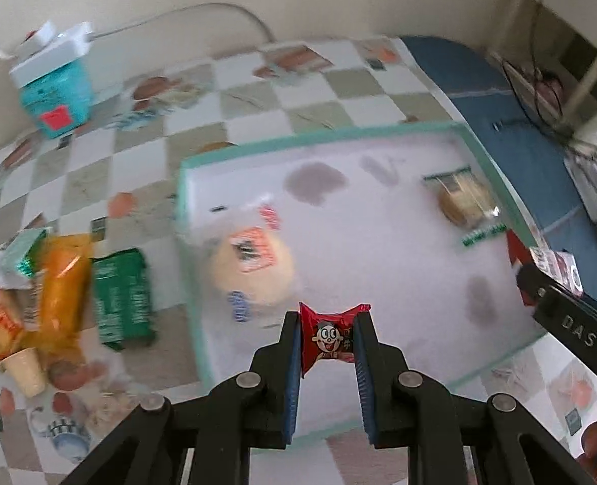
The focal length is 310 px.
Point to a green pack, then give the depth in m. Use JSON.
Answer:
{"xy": [123, 299], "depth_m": 0.202}

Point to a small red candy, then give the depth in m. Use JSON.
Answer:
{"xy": [329, 339], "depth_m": 0.116}

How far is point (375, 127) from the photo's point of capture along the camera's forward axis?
277 mm

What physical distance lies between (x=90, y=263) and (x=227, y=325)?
0.443ft

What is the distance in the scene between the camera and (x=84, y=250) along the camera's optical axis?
0.22m

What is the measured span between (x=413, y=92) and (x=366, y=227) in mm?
221

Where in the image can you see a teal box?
(54, 91)

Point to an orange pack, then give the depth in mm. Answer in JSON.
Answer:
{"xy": [65, 284], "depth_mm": 197}

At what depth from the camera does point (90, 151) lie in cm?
29.6

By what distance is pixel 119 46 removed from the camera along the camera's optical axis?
30.5 centimetres

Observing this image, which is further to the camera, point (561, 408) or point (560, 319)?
point (561, 408)

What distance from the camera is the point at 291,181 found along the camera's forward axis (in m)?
0.28

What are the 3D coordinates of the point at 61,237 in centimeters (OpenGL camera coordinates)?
(-20.5, 0.4, -21.0)

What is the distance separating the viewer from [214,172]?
0.27 m

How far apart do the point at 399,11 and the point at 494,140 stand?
27.2 centimetres

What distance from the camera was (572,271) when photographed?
0.16 m

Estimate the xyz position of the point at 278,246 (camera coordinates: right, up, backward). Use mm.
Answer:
(-13, -3, -207)

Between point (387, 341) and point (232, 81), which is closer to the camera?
point (387, 341)

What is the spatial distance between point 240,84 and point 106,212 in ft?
0.71

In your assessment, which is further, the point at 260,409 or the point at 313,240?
the point at 313,240

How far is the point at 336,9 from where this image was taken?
0.37m
